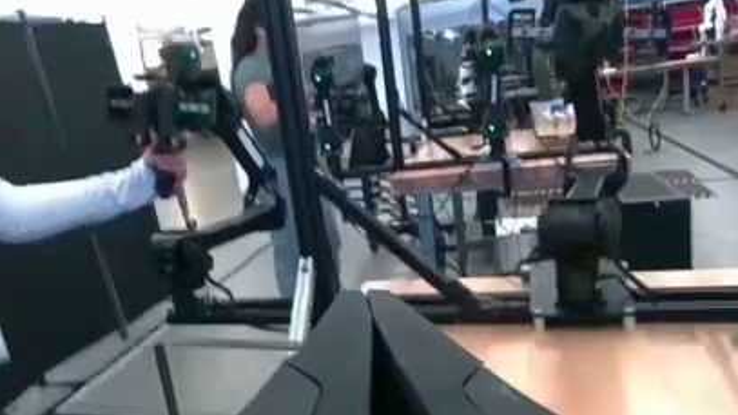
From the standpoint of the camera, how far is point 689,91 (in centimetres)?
575.0

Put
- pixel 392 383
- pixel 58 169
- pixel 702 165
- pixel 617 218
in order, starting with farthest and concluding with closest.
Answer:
pixel 702 165 > pixel 58 169 > pixel 617 218 > pixel 392 383

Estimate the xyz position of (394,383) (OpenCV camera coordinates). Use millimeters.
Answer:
(3, 24, 81)

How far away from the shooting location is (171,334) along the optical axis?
95.5 centimetres

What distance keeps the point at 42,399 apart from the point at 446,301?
2.493m

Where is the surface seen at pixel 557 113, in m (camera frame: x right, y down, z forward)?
(0.735, -0.371, 2.412)

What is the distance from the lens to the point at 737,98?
5.817m

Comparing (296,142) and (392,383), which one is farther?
(296,142)

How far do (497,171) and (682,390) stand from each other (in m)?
1.482

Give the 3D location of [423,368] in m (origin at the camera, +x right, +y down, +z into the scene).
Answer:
(0.007, 0.020, 0.075)

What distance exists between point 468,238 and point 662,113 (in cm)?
337.0

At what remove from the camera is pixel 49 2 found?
11.630 ft

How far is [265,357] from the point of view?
91.0 cm

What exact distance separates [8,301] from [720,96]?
601.8 cm

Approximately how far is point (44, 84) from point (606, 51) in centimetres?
287.7

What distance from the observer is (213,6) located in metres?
4.679

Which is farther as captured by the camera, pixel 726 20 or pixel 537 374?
pixel 726 20

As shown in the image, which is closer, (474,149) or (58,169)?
(474,149)

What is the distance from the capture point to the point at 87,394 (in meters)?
2.597

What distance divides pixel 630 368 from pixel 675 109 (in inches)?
237.64

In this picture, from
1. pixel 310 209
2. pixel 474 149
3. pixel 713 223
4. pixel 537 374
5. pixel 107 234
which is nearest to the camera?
pixel 537 374

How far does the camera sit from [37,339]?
2.676 meters

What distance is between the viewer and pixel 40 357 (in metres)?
2.692
